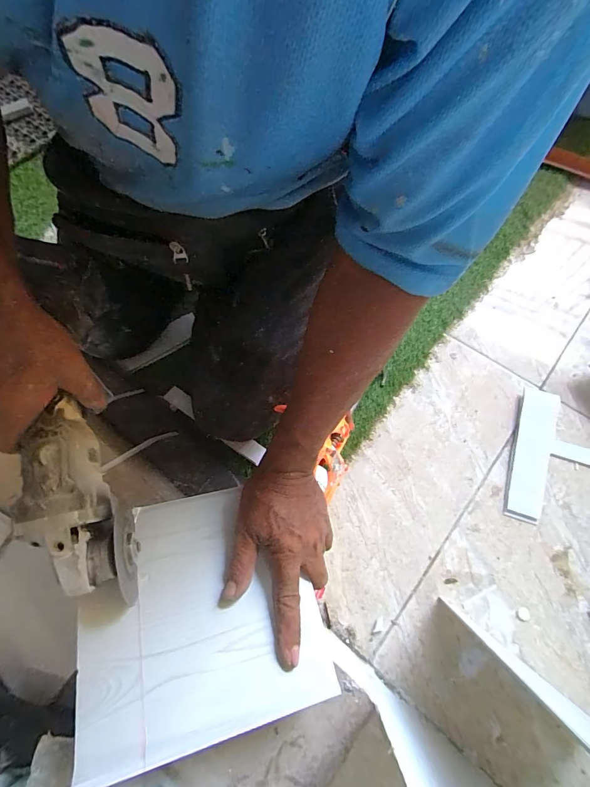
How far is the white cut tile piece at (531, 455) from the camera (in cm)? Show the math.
Endpoints: (542, 391), (520, 519)
Real size ≈ 20.0 cm
Apparent size = √((542 - 520)² + (519 - 391)²) = 130 px
Focal length ≈ 350 px
Depth = focal length · real size / apparent size = 350 · 20.0 / 130 = 53.8 cm
